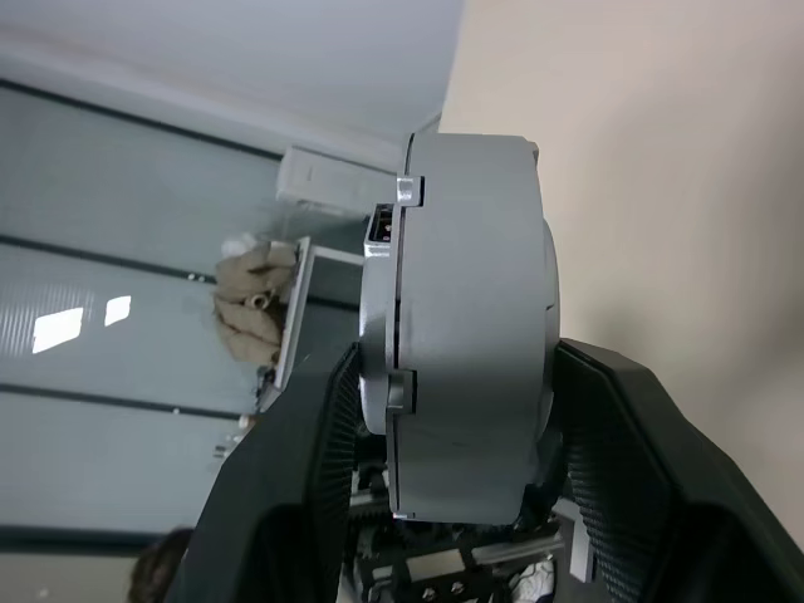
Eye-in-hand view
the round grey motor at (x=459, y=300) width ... 0.036 m
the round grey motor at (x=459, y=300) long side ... 0.083 m
